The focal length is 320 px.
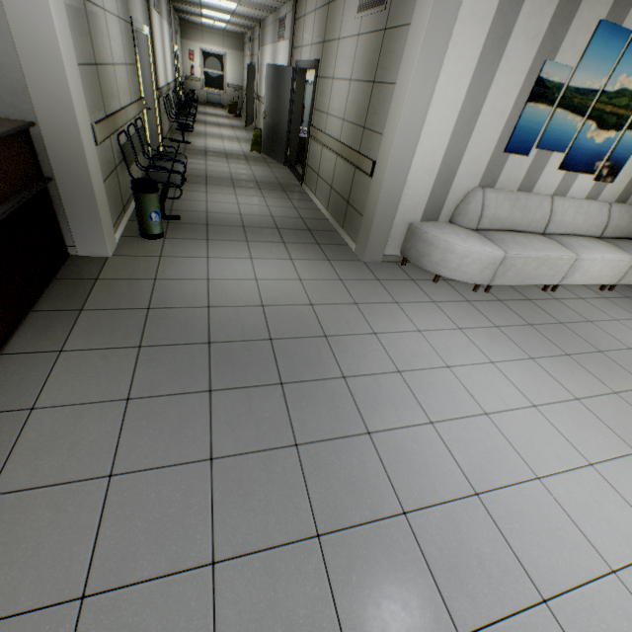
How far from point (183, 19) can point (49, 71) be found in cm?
1724

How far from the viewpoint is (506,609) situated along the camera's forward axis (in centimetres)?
147

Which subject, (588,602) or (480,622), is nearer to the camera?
(480,622)

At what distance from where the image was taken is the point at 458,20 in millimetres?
2955

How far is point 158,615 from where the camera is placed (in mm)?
1269

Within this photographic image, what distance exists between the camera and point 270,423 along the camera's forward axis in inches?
81.0

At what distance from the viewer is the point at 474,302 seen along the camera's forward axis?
386 cm

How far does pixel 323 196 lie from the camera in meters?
5.71

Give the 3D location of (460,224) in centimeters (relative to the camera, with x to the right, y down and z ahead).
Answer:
(190, -120, 415)

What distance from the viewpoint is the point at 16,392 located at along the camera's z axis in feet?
6.38

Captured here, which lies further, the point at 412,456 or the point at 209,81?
the point at 209,81

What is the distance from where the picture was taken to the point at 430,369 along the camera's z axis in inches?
107

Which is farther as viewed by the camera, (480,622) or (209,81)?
(209,81)

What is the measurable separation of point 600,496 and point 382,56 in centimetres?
459

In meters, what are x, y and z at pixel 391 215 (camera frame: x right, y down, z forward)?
(0.95, -1.26, 3.98)

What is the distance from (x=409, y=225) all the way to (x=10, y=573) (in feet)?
14.3

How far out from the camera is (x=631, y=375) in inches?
124

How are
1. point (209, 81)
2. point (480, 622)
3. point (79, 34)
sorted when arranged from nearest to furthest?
point (480, 622) → point (79, 34) → point (209, 81)

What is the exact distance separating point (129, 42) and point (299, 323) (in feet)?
17.0

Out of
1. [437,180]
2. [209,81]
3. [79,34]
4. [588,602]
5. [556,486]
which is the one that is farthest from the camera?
[209,81]

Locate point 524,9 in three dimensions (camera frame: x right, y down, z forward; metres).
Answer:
(2.01, -2.95, 3.04)

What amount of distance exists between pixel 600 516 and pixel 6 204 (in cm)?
440

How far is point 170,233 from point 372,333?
9.45ft
